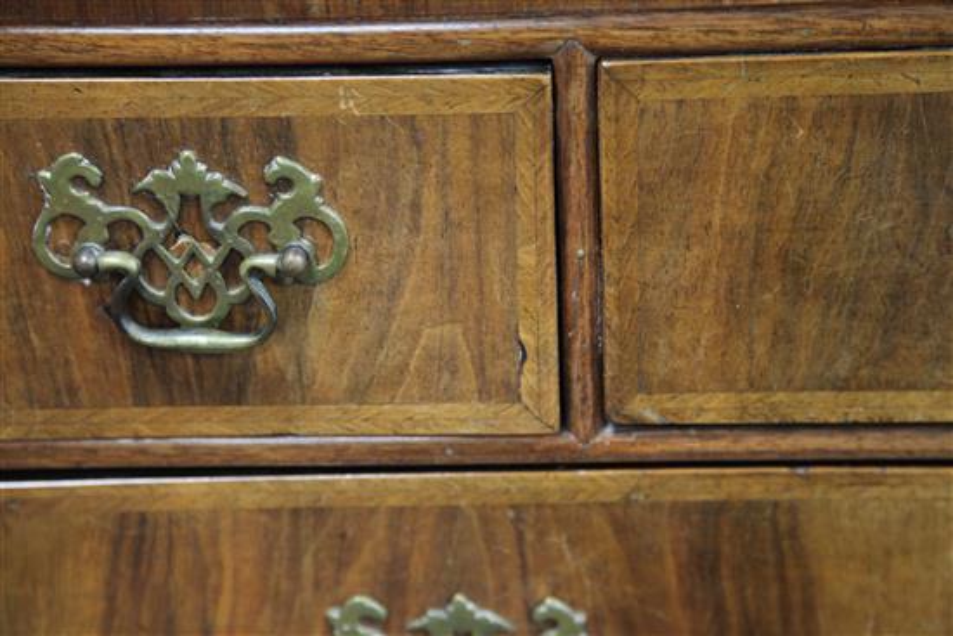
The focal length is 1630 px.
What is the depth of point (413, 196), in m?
0.565
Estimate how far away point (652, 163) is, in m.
0.558
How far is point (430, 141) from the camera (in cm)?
55.9
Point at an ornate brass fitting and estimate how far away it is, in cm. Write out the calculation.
Location: (189, 248)
Edge pixels: (33, 234), (345, 259)
Size in pixels = √((345 − 33)² + (259 − 234)²) = 313 px
Real size ≈ 10.8 cm
Distance = focal length × real size ÷ size in pixels = 1630 × 10.8 ÷ 313 = 56.2 cm
